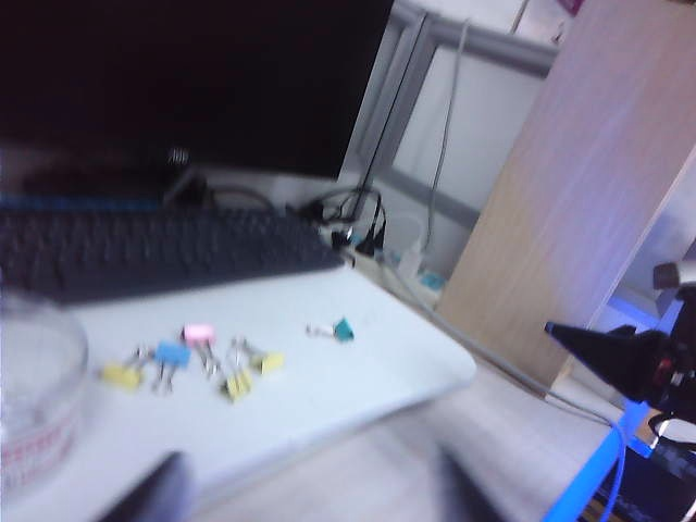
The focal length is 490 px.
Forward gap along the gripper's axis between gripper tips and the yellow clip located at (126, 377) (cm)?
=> Looks like 20.6 centimetres.
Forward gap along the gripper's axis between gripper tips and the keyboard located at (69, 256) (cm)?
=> Looks like 31.2 centimetres.
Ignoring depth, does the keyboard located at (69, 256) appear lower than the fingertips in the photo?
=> No.
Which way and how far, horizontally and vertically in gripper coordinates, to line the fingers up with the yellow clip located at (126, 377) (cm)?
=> It's 15.9 centimetres to the left and 16.6 centimetres down in the gripper's frame.
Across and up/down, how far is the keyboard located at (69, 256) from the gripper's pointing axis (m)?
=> To line the gripper up with the keyboard located at (69, 256) in its own frame, it should move 0.244 metres to the left and 0.125 metres down.
